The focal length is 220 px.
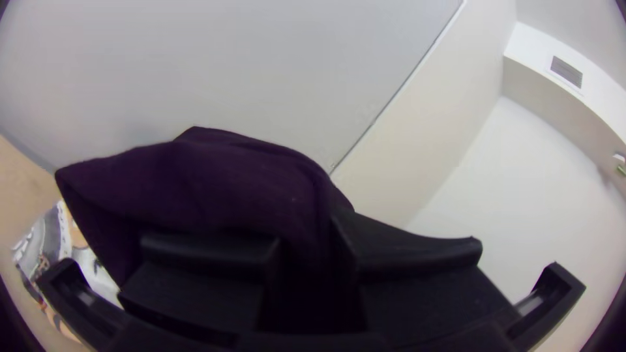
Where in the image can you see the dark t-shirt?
(216, 178)

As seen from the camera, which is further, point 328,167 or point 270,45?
point 328,167

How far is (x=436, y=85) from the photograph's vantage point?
2.043 ft

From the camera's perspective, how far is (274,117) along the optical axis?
40.6 centimetres

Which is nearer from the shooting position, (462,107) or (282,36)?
(282,36)

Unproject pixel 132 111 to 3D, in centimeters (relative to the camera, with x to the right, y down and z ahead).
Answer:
(-27.8, -5.9, 25.7)

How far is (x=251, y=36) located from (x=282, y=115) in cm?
15.7

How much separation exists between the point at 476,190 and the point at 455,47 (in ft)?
3.005

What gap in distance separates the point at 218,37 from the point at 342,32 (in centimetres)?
22.4

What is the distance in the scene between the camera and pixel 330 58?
0.397 metres

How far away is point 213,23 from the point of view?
0.263 metres

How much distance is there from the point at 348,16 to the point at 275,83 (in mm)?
189

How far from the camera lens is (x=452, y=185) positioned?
117.5 centimetres

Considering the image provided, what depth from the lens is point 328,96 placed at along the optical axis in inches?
17.37

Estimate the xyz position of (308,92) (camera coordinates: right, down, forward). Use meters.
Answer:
(-0.010, -0.108, 0.414)

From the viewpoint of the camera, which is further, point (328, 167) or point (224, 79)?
point (328, 167)

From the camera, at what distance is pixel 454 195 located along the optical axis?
114.6 cm

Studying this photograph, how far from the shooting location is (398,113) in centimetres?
58.5
